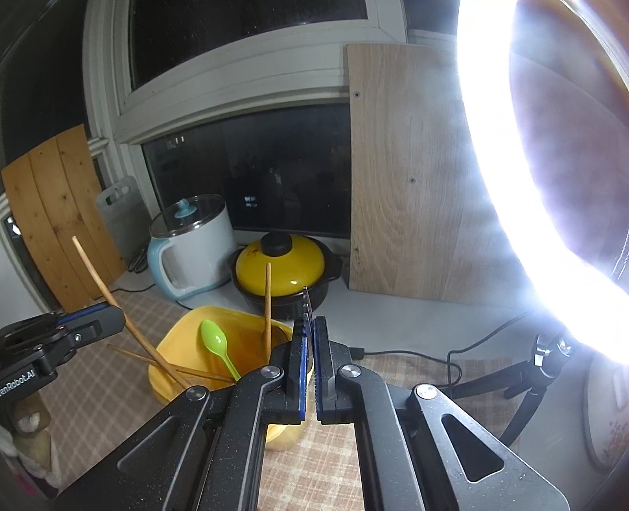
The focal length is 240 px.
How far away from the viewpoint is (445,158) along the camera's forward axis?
0.27m

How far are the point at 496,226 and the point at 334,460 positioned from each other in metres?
0.39

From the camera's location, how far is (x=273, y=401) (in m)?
0.07

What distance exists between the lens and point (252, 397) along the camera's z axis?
65 mm

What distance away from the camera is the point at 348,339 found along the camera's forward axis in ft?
1.16

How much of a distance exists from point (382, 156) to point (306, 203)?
0.23 m

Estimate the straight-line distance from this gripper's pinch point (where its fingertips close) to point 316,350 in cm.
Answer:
3.5

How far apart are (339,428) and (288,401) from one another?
23.8cm

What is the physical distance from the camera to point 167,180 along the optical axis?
1.890 feet

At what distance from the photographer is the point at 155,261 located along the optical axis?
1.183ft

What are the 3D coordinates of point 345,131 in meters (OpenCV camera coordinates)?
(0.063, -0.234, 0.386)

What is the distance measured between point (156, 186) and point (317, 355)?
739 mm

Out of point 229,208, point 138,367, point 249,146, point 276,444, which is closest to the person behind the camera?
point 276,444

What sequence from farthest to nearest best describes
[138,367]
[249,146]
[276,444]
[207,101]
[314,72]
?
1. [249,146]
2. [207,101]
3. [138,367]
4. [314,72]
5. [276,444]

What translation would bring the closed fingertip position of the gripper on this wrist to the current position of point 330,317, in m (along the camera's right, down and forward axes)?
(0.032, 0.056, 0.261)

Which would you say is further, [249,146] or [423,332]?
[249,146]

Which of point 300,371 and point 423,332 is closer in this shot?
point 300,371

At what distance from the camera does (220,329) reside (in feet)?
0.79

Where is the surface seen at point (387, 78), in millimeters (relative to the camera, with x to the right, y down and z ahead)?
(103, -244, 243)

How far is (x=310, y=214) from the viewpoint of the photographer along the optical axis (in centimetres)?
52.1

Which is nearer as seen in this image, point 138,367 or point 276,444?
point 276,444

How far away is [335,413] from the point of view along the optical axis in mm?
66

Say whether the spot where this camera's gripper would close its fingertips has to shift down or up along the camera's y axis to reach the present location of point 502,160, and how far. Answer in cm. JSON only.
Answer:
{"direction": "up", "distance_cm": 9.1}

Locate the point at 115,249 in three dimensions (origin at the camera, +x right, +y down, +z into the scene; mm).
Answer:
(-543, -34, 514)

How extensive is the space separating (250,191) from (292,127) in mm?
185

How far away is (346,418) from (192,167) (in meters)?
0.62

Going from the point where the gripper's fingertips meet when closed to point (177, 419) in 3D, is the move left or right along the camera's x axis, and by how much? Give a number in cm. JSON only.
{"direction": "left", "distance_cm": 4.0}
